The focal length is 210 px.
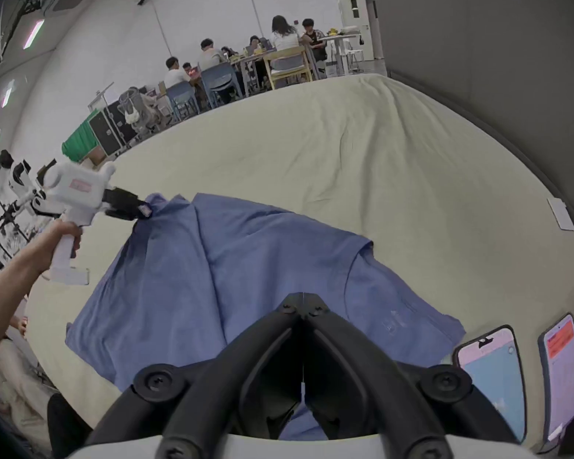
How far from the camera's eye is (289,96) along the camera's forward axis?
0.824 m

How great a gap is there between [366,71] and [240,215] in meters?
4.490

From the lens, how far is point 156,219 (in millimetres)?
402

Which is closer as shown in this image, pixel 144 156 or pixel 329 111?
pixel 329 111

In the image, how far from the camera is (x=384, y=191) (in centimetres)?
30.5

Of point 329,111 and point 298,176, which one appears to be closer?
point 298,176

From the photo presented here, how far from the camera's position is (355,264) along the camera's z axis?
0.242 meters

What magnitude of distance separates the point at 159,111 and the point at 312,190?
4224 millimetres

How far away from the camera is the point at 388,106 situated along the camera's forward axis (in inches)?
20.10

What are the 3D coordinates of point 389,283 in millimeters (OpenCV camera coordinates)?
(113, 62, 210)

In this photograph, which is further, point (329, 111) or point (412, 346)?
point (329, 111)

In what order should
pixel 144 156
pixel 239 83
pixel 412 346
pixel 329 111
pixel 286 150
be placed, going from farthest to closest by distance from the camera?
pixel 239 83, pixel 144 156, pixel 329 111, pixel 286 150, pixel 412 346

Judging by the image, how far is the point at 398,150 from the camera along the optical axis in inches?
14.19

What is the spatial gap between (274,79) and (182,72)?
155.8 cm

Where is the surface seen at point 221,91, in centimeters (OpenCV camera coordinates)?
(-111.3, -220.6, 281.1)

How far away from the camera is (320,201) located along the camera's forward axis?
0.329 m

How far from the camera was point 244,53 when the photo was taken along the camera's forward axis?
2879 mm

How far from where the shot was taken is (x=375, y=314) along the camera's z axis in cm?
19.7

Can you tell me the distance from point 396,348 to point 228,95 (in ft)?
12.857

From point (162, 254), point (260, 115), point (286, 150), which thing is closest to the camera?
point (162, 254)

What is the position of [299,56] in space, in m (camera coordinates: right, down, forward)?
(0.121, -2.158, 2.012)

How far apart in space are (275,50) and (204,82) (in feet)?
3.474

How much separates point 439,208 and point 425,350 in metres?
0.202
